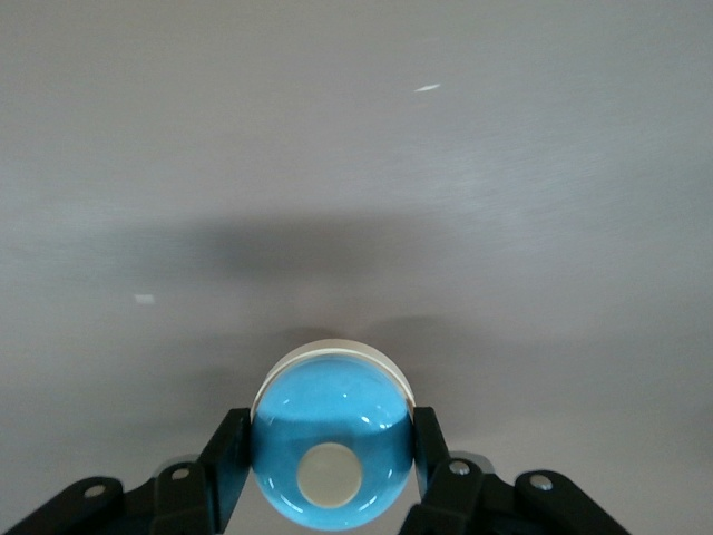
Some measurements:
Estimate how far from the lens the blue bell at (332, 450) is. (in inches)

5.1 in

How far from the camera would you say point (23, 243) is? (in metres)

0.208 m

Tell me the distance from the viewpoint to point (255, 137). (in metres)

0.196 m

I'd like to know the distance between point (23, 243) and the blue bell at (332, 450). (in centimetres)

18.7 cm

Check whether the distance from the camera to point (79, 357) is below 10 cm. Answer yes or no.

no

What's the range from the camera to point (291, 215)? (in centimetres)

20.0 cm

